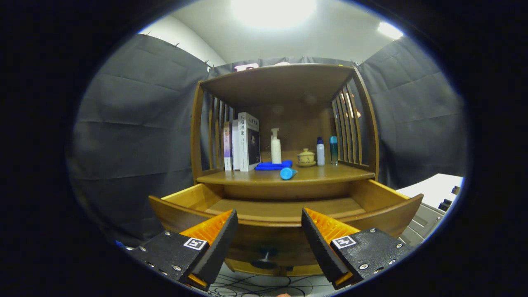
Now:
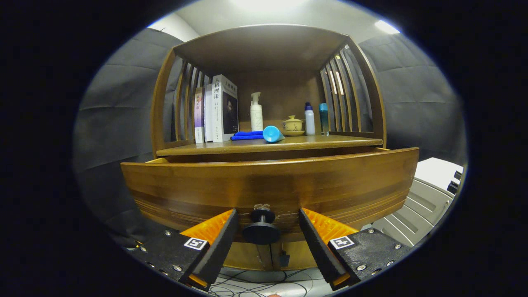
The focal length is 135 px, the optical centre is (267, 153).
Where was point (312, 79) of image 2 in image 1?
[324, 111]
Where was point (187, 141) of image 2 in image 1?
[218, 169]
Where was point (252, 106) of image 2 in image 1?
[272, 140]
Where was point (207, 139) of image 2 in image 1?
[234, 168]
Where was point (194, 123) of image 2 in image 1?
[223, 153]
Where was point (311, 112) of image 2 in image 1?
[322, 146]
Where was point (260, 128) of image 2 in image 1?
[279, 160]
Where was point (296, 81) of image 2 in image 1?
[310, 113]
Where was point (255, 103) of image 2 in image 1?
[274, 138]
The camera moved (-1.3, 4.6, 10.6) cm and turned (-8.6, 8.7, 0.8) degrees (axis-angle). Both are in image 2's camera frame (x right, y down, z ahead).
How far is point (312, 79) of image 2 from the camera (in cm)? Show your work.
Match in image 1: (324, 111)
Lens distortion: too large to triangulate
Estimated depth ≈ 54.3 cm
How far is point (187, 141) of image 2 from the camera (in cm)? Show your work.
Match in image 1: (218, 169)
Lens distortion: too large to triangulate
Estimated depth ≈ 40.1 cm
